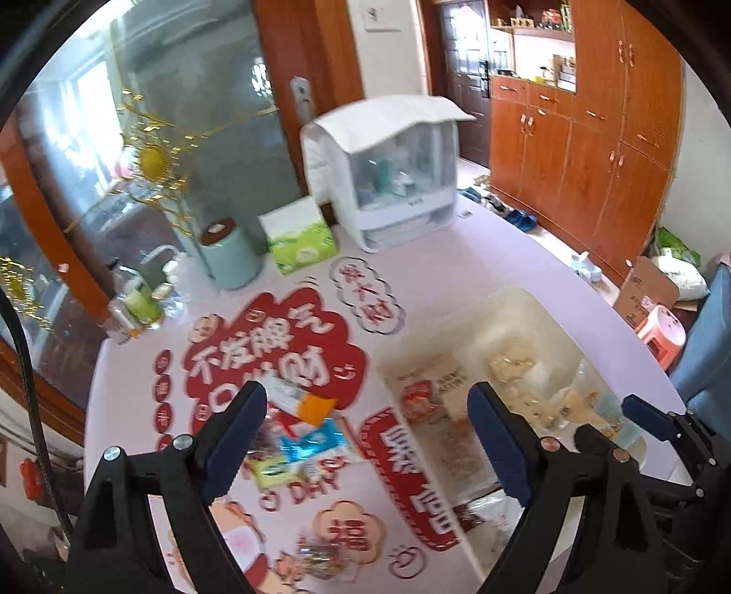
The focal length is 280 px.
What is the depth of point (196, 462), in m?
0.063
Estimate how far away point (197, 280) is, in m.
0.534
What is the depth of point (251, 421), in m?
0.096
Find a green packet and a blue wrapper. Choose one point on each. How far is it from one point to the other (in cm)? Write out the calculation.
Green packet: at (300, 240), depth ~ 55.1 cm
Blue wrapper: at (325, 438), depth ~ 31.3 cm
Offset in the image plane ~ 30.9 cm
Depth offset = 55.1 - 31.3 = 23.8 cm
Straight-line distance = sqrt(offset in the image plane**2 + depth offset**2) = sqrt(30.9**2 + 23.8**2) = 39.0 cm
